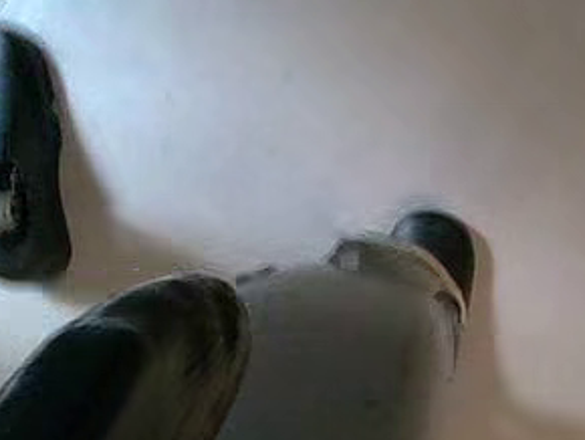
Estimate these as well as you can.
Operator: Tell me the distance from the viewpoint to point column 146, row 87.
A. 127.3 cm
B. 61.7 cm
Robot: B
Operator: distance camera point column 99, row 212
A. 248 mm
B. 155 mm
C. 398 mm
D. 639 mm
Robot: D
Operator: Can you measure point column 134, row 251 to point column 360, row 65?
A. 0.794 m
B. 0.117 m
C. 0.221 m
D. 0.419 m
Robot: C
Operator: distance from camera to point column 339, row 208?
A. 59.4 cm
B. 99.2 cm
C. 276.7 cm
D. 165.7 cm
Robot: A
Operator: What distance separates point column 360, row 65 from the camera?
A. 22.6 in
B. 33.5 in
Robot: A
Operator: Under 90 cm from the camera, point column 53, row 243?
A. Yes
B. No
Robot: A
